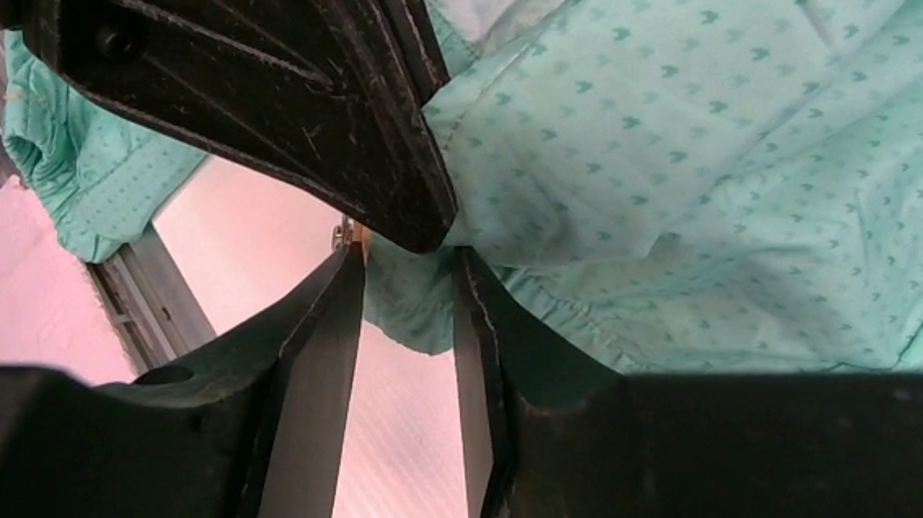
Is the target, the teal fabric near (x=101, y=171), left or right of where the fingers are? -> Left for the teal fabric near (x=101, y=171).
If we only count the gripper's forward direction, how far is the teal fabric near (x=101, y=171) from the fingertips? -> Roughly 10.0cm ahead of the tips.
